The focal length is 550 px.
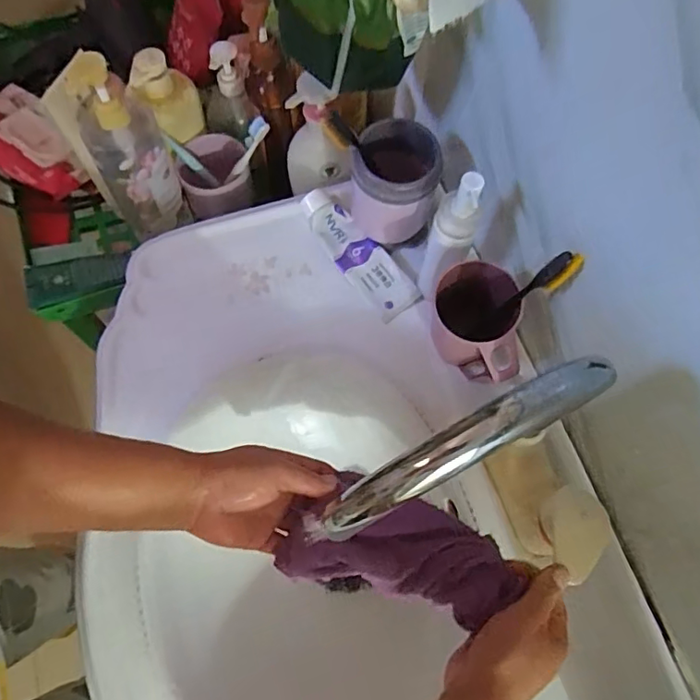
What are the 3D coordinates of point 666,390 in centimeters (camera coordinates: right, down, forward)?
(22.5, 2.9, 39.0)

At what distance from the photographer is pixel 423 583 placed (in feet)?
1.46

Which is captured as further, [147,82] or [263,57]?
[147,82]

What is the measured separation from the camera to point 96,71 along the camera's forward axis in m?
0.52

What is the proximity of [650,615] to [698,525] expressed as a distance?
125mm

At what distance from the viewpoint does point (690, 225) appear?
41.8 centimetres

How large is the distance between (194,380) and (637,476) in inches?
16.97

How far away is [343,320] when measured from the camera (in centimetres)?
59.7

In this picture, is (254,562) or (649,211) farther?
(254,562)

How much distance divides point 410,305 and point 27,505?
1.310 ft

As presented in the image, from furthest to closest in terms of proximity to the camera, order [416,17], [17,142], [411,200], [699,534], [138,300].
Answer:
[17,142] > [138,300] > [411,200] > [416,17] > [699,534]

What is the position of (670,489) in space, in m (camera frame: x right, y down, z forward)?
(0.245, 0.107, 0.419)

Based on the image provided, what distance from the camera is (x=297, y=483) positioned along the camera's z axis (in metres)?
0.42

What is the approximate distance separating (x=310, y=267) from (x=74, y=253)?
32.2 cm

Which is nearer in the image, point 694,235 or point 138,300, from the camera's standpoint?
point 694,235

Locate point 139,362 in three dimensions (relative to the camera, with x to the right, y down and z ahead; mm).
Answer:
(-221, 13, 576)

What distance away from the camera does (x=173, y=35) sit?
742mm

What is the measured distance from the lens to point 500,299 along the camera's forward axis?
487 mm

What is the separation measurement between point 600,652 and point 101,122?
0.69 meters

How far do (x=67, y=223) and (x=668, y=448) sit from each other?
2.401 feet

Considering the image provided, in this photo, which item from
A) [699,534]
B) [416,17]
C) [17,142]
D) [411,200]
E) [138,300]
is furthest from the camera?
[17,142]

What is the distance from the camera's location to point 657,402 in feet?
1.32

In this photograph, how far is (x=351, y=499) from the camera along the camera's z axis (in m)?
0.29
